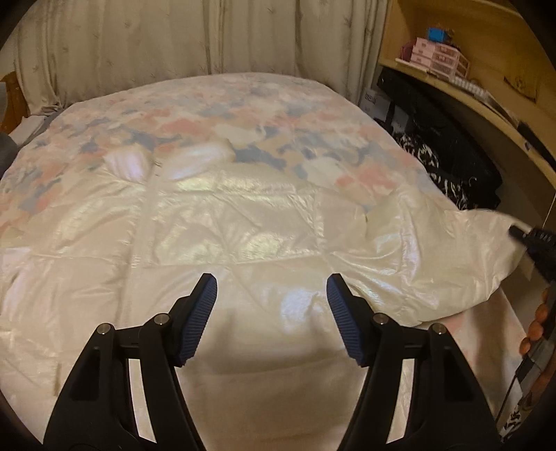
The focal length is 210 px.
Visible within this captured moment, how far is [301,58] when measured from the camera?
1.085m

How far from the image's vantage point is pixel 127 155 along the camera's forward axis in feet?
1.018

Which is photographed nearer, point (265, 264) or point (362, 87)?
point (265, 264)

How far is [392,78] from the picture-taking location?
899 millimetres

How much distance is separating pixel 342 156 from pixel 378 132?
265 millimetres

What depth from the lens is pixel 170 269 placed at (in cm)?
21.8

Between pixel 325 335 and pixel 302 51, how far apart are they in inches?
58.32

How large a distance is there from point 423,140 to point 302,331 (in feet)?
3.559

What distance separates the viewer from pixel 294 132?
537 mm

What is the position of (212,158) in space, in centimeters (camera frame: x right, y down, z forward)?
(-10.7, -10.6, 34.3)

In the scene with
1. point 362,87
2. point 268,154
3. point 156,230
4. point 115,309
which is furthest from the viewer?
point 362,87

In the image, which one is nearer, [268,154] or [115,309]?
[115,309]

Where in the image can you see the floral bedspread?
(215, 115)

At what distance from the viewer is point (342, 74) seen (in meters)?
1.052

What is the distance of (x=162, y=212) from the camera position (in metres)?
0.263

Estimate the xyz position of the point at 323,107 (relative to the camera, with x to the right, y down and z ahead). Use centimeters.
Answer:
(17.7, -42.0, 69.5)

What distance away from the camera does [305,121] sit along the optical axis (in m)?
0.592

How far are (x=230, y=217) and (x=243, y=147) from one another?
241 mm
